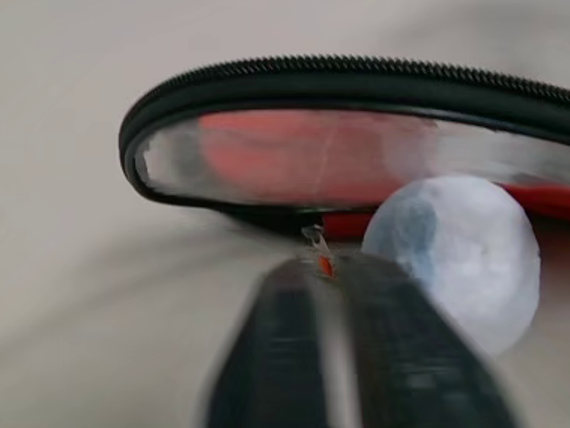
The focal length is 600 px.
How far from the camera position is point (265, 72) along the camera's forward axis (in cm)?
13.5

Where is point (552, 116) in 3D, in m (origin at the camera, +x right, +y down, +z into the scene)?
(0.062, -0.023, 0.137)

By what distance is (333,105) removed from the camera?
134 millimetres

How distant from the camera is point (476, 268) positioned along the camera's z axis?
193 millimetres

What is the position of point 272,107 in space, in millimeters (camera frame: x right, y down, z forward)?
(-3, -25, 139)

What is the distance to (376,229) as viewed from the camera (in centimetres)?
21.6

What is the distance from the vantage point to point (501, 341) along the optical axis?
206 mm

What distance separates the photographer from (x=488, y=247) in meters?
0.195

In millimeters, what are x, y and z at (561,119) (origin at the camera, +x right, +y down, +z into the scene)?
(64, -22, 138)

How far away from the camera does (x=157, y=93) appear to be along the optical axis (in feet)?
0.509

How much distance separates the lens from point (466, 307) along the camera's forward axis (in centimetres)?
19.4

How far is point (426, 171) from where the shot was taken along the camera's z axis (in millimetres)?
204
